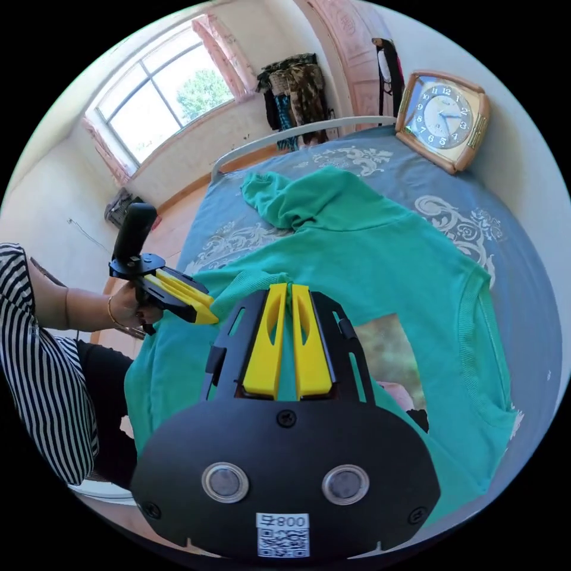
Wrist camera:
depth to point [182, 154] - 1.98 m
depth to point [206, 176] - 2.42 m
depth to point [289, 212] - 0.30 m
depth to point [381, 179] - 0.34 m
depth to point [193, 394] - 0.23 m
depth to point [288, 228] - 0.33 m
